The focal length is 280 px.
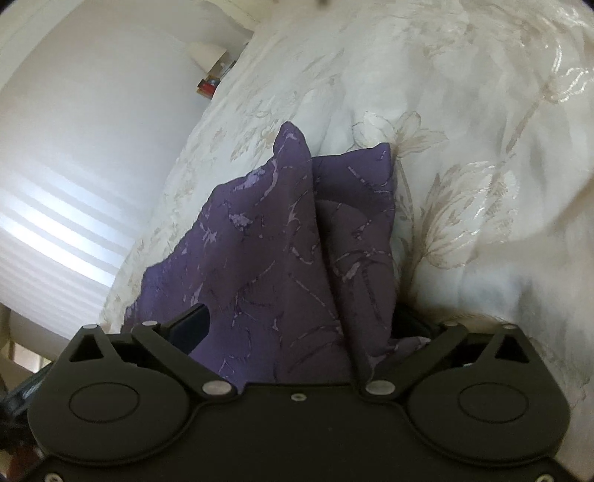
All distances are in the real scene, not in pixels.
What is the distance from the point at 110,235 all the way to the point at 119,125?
2.065 feet

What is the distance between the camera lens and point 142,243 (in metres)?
0.65

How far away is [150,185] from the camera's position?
4.485ft

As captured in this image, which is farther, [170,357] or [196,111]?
[196,111]

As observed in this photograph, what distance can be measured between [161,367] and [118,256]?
155.5cm

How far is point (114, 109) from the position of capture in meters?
1.16

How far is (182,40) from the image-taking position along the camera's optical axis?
1286 mm

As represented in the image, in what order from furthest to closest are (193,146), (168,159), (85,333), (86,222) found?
1. (168,159)
2. (86,222)
3. (193,146)
4. (85,333)

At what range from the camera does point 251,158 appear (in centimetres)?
33.1

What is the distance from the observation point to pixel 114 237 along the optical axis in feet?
4.12

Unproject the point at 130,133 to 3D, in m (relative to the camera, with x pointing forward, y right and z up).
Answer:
(1.250, -0.981, 0.638)

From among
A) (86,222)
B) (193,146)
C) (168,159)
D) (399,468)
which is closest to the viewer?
(399,468)

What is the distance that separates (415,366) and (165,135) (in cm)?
170.3

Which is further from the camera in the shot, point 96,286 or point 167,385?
point 96,286

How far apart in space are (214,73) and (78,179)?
3.265 ft

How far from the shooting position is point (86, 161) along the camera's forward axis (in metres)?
1.10

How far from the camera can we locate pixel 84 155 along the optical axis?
42.93 inches

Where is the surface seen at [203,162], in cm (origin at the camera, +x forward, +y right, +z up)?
(50.3, -19.5, 16.3)

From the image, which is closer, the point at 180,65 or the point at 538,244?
the point at 538,244

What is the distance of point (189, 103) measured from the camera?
1.44 meters

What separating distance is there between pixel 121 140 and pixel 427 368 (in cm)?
168.5

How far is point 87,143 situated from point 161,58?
0.71m

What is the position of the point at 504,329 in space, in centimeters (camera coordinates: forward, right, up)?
(7.2, 6.9, -2.9)
